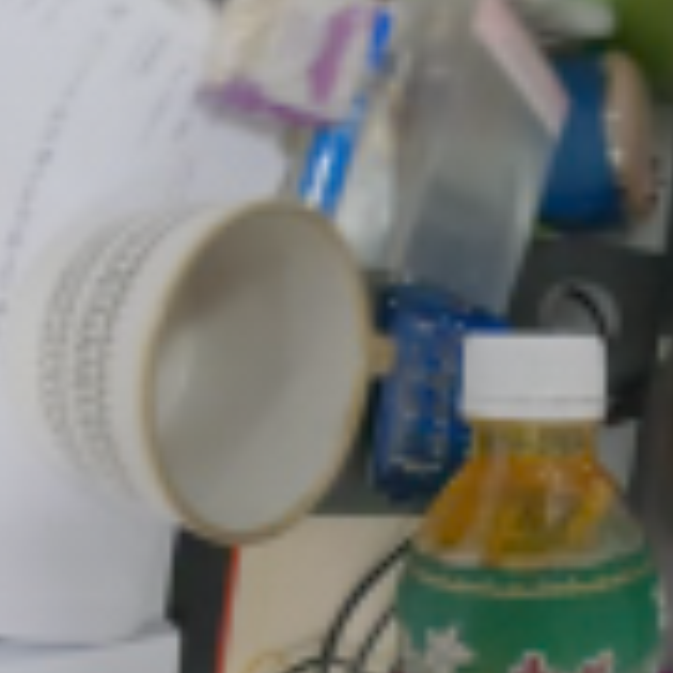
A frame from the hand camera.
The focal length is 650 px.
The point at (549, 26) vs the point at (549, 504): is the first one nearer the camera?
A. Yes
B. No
B
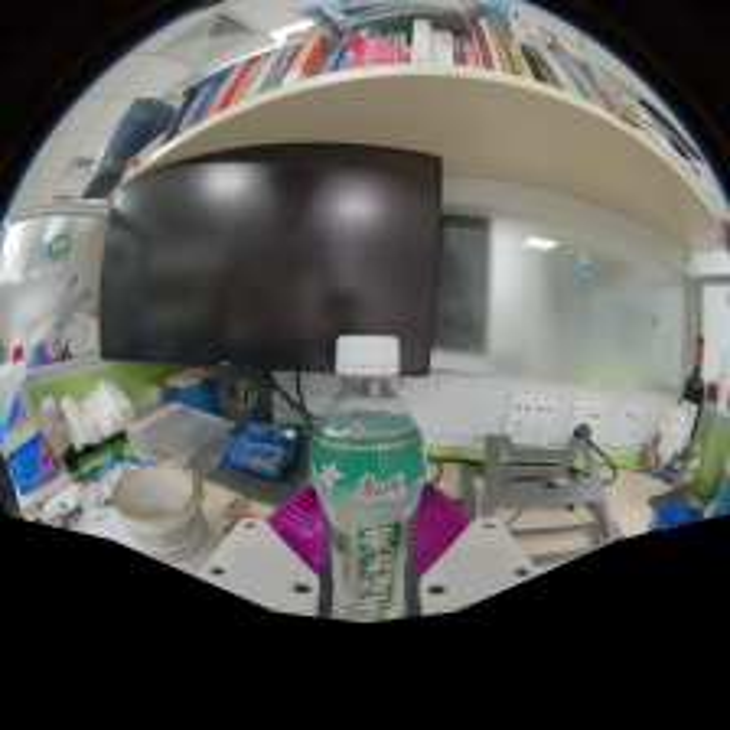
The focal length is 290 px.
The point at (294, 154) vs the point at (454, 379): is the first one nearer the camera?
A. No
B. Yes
B
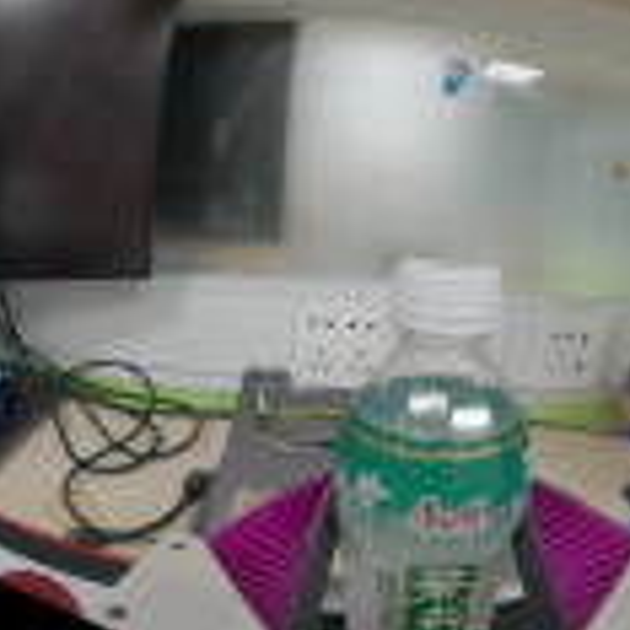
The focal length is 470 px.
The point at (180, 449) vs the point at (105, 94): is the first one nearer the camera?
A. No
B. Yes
A
